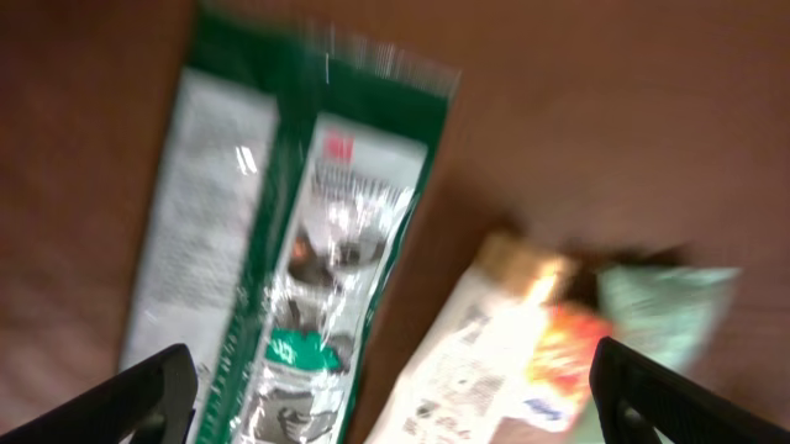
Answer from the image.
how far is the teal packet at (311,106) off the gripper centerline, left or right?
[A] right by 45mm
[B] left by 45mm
[B]
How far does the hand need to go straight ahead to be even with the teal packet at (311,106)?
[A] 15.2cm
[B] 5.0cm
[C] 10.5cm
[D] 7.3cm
[A]
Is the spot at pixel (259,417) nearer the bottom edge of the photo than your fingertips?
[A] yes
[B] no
[A]
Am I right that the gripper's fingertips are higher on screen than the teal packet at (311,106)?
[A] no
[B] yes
[A]
